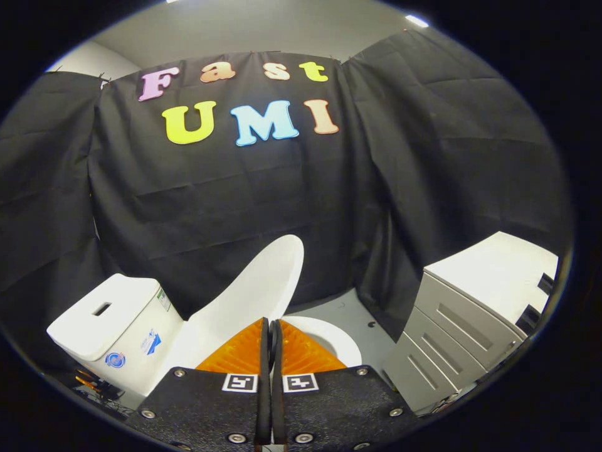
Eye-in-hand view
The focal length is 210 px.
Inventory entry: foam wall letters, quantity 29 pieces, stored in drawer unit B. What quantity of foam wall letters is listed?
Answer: The entry lists 29 pieces.
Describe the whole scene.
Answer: A gripper with orange fingers and black-and-white markers points toward a white toilet with its lid raised. A drawer unit stands on the right, and black curtains hang behind. Colourful letters on the curtain spell "Fast UMI".
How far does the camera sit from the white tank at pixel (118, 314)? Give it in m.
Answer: 0.26 meters
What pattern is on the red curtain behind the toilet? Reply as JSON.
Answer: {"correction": "The curtain is black, not red", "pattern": "plain, with colourful letters attached"}
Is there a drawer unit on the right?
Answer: Yes, there is.
